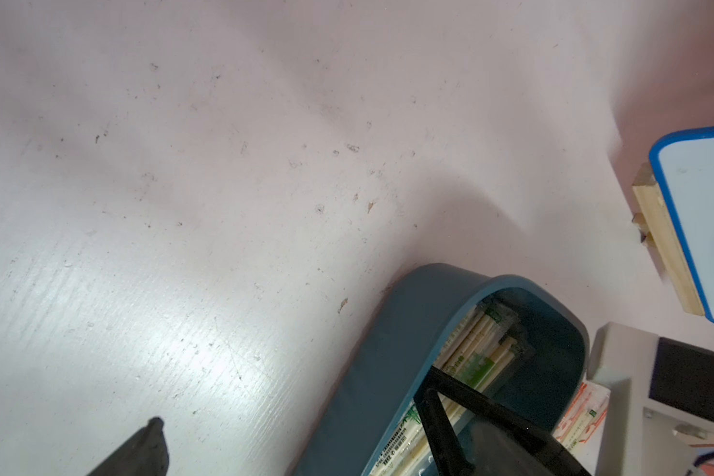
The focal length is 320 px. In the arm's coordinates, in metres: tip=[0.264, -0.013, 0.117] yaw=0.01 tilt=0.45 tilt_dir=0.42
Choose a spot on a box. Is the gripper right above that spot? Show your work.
Box: at (361, 404)
Going straight down, the gripper lands at: (241, 306)
Offset right in the picture ≈ 0.060 m
Offset up in the picture ≈ -0.058 m
Picture right, in the arm's axes = (cos(yaw), sin(yaw)) = (cos(0.01), sin(0.01)) = (1.000, 0.010)
Picture up, in the arm's axes = (-sin(yaw), cos(yaw)) = (-0.010, 1.000)
Move = offset right × picture right + offset up × picture up = 0.060 × (1.000, 0.010) + (-0.058) × (-0.010, 1.000) = (0.061, -0.057) m
Target = tip + move = (0.264, -0.013) + (0.061, -0.057) = (0.325, -0.070) m
Distance to move = √(0.061² + (-0.057)²) = 0.083 m
Lined up (within 0.02 m)? 0.083 ≥ 0.02, so no
